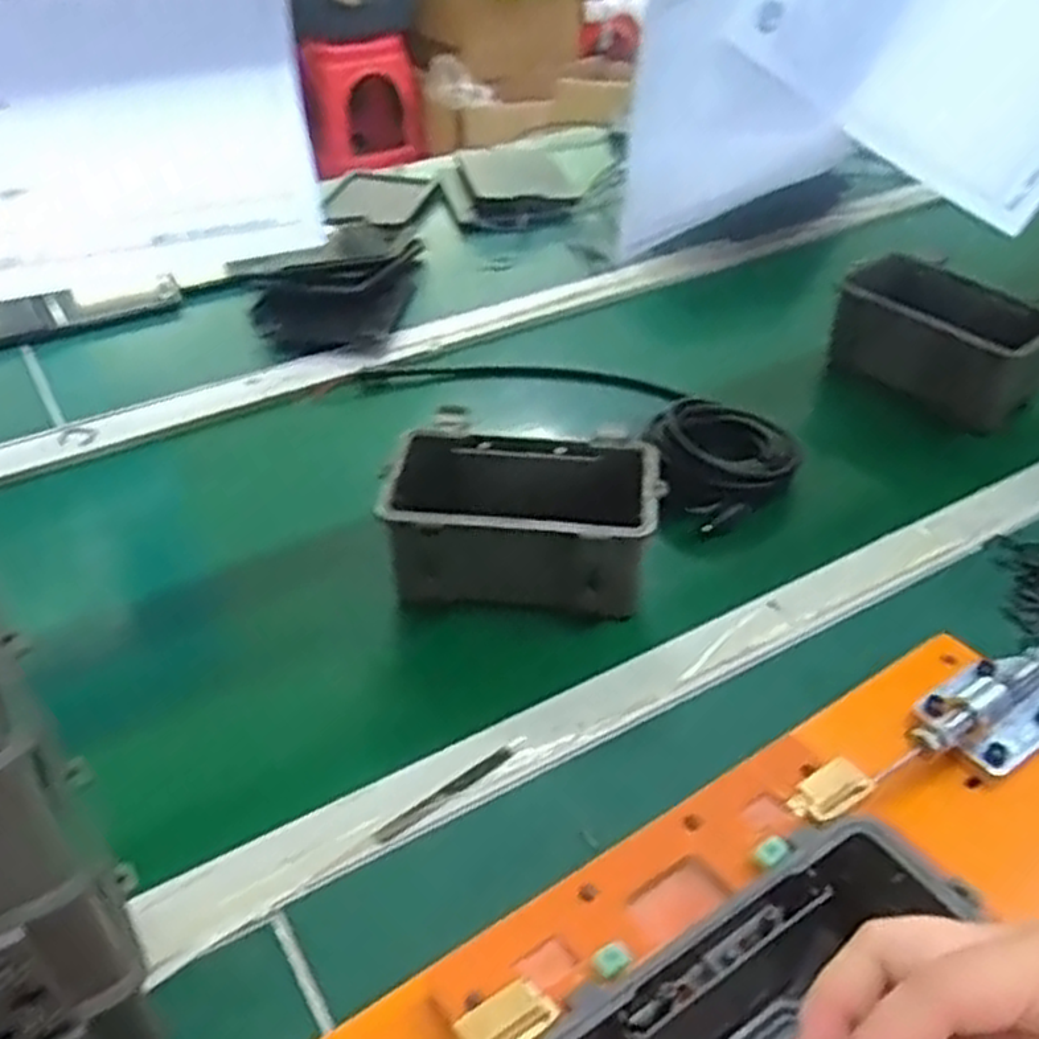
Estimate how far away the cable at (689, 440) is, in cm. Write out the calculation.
Edge pixels: (373, 369), (729, 524)
Actual span ≈ 31.9 cm
Span in pixels = √((729 − 373)² + (524 − 369)²) = 388 px
Focal length ≈ 1000 px
Depth = focal length × actual span ÷ span in pixels = 1000 × 31.9 ÷ 388 = 82.2 cm
